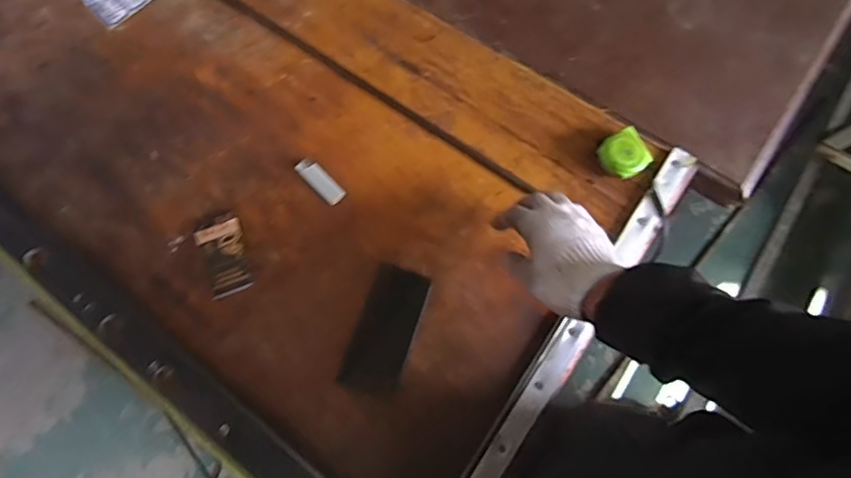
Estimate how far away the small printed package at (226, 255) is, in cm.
69.0
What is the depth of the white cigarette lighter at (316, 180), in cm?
72.9
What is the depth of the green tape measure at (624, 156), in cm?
69.3
